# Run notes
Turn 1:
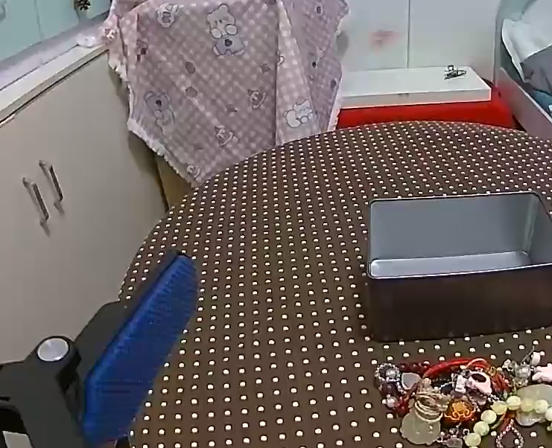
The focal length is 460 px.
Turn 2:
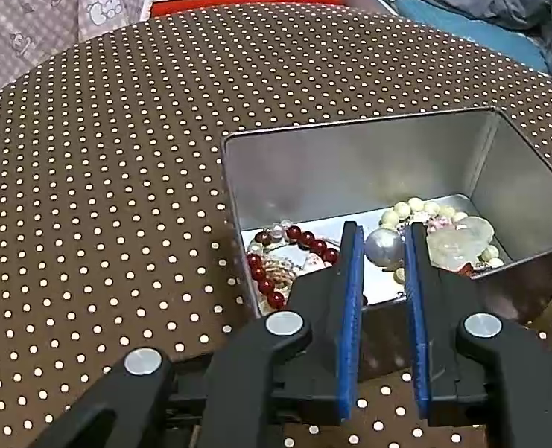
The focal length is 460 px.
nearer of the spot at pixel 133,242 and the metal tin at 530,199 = metal tin at 530,199
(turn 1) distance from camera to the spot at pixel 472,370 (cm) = 26.6
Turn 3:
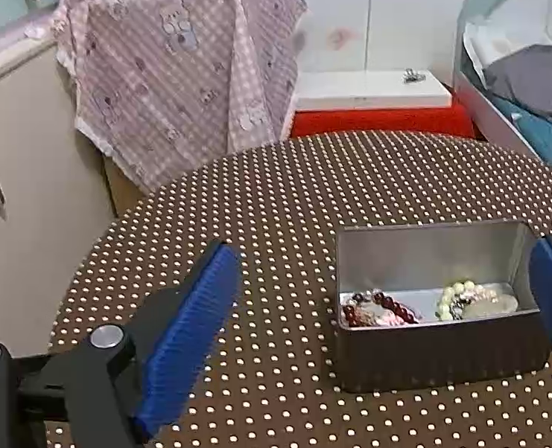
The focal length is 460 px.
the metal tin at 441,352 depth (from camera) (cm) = 25.0
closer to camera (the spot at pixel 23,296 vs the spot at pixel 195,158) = spot at pixel 23,296
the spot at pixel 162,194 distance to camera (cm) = 48.1
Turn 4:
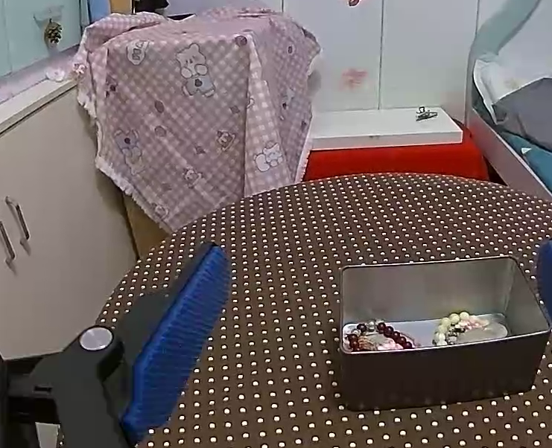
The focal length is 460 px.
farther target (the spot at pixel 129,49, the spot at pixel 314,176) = spot at pixel 314,176
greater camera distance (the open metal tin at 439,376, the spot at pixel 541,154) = spot at pixel 541,154
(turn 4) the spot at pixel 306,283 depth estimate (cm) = 44.0
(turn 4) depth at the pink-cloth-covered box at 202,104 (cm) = 108.6
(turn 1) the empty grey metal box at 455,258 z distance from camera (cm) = 37.3
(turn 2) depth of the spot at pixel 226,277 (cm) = 22.3
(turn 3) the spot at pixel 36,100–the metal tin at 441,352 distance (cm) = 95.2
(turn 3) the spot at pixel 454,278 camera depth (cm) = 33.3
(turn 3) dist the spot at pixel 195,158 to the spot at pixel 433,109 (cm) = 82.1
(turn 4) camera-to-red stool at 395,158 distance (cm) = 152.1
